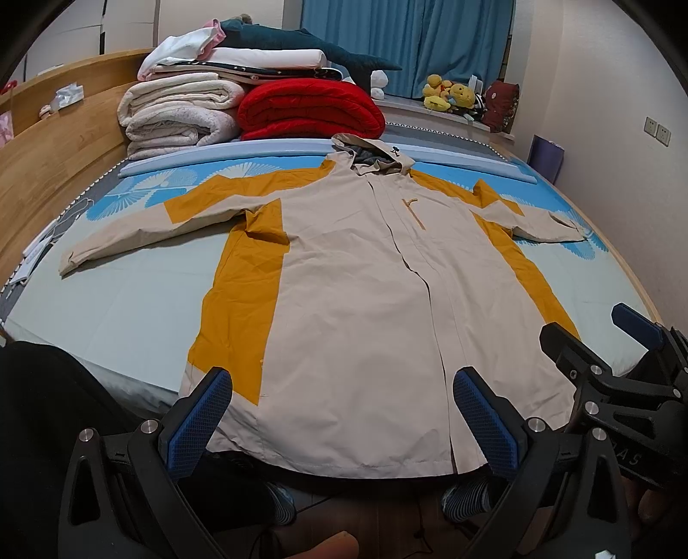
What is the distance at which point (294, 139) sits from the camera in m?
0.836

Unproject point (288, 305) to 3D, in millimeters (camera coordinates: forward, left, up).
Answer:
(342, 70, -18)

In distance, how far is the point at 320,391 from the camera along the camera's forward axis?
0.269 metres

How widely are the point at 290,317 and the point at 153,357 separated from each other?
196 mm

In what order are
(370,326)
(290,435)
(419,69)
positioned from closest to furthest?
(290,435)
(370,326)
(419,69)

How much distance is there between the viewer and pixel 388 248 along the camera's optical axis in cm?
45.1

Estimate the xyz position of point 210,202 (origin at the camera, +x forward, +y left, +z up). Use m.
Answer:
(0.498, 0.283, 0.192)

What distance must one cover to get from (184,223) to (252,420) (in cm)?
38.7

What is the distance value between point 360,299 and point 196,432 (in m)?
0.294

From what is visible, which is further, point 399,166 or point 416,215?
point 399,166

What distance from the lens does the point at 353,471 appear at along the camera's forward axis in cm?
22.8

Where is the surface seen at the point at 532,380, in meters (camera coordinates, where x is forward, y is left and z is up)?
(0.290, -0.270, -0.125)

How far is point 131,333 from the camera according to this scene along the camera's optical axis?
0.292 m

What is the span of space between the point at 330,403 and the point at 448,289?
0.242 metres

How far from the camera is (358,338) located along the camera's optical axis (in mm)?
312

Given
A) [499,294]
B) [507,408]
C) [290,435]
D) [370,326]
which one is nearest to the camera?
[507,408]

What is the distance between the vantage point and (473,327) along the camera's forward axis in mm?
337

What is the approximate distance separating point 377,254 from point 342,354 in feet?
0.662

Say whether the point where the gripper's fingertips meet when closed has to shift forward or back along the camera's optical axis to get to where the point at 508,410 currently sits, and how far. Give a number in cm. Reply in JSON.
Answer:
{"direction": "back", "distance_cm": 5.9}

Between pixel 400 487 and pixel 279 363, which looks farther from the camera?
pixel 400 487

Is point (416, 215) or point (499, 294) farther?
point (416, 215)

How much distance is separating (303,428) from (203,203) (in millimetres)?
498

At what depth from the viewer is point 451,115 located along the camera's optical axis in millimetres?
1219

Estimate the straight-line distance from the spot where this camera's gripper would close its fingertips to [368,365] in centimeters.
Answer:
17.1

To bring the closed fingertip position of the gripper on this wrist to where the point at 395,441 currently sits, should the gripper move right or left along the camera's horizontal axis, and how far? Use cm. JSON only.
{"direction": "right", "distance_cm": 5.6}

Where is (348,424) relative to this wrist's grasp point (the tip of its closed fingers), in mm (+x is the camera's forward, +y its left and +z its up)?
(120, -7, -102)

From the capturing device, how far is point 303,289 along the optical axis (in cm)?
36.4
